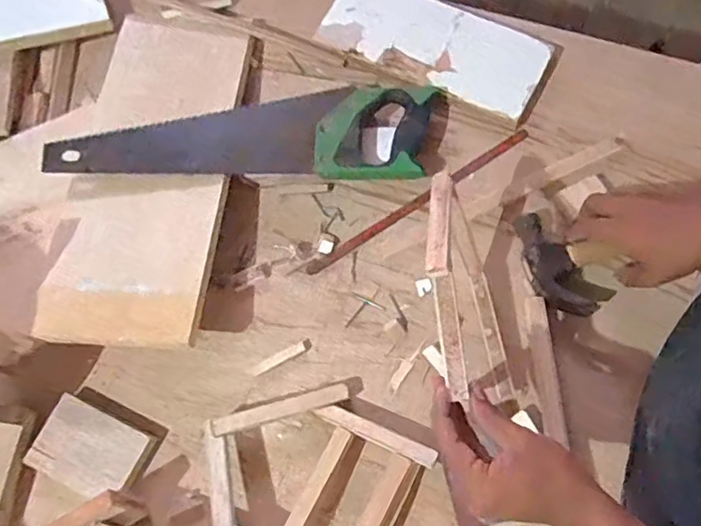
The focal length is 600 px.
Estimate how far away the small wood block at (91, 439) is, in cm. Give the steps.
Endpoints: (43, 424), (138, 477)
Physical size ≈ 11.6 cm
Apparent size = √((138 - 43)² + (477 - 424)²) = 109 px
Depth = focal length · physical size / apparent size = 600 · 11.6 / 109 = 63.9 cm
